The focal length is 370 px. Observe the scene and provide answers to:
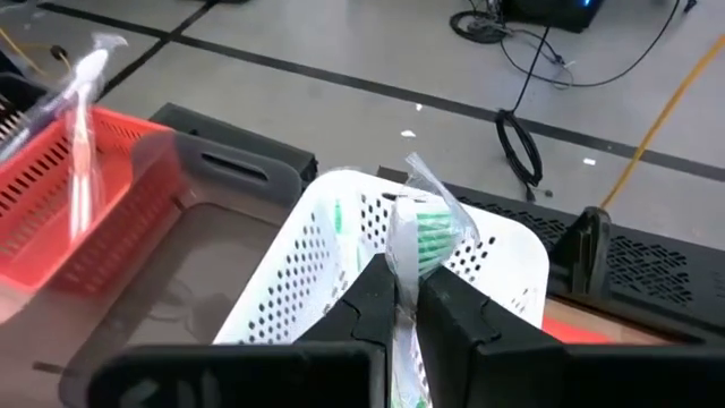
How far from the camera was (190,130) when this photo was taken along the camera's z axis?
0.888 m

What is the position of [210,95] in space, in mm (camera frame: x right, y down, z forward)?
(-729, -517, 1724)

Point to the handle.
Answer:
(402, 351)

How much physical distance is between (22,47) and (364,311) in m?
2.754

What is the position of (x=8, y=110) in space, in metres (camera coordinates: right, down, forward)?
(-0.359, -0.096, 0.367)

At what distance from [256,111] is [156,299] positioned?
1.486m

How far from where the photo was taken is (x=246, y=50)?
6.311 ft

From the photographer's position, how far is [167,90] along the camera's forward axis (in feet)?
5.755

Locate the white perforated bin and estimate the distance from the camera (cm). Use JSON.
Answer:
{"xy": [330, 272], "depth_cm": 28.4}

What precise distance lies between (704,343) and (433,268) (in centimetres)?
27.3

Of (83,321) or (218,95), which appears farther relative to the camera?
(218,95)

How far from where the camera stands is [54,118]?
315 mm

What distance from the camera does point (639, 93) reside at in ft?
5.376

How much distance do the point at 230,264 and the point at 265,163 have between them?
3.82 inches

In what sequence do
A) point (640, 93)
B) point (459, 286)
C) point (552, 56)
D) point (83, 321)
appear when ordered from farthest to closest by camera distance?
point (552, 56), point (640, 93), point (83, 321), point (459, 286)

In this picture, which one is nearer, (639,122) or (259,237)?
(259,237)

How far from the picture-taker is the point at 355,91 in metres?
1.709

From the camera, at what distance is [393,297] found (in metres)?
0.077

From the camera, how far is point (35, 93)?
35.7 cm
